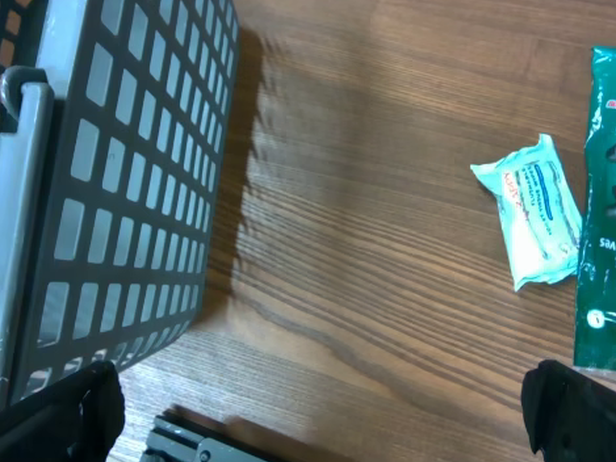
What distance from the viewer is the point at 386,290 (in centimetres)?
39.6

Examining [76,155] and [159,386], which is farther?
[159,386]

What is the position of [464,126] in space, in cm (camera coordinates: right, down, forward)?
(15.2, -10.2, 40.8)

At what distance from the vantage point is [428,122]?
1.358 feet

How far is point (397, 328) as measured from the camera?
389mm

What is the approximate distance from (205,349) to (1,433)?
36.4 centimetres

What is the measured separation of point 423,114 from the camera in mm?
416

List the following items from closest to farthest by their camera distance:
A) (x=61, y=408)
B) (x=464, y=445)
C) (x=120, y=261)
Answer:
(x=61, y=408), (x=120, y=261), (x=464, y=445)

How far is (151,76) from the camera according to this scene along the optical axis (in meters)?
0.243

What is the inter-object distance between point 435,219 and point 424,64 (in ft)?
0.522

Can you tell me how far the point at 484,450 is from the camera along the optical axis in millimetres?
360

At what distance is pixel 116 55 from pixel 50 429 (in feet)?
0.597

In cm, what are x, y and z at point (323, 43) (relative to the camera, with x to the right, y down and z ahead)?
(1.7, -19.6, 44.6)

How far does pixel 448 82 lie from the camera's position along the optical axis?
417 mm

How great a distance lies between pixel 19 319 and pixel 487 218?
0.360 metres

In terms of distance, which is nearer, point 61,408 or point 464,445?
point 61,408

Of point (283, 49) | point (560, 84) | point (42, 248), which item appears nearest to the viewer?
point (42, 248)

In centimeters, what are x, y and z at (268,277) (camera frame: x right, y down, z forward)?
(-3.8, 4.5, 41.6)

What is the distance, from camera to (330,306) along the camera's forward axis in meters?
0.402

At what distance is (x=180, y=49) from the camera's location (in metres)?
0.276

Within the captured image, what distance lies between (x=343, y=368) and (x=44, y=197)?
0.294 metres

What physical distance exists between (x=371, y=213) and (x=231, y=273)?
0.485ft

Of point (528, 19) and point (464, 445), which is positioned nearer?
point (464, 445)
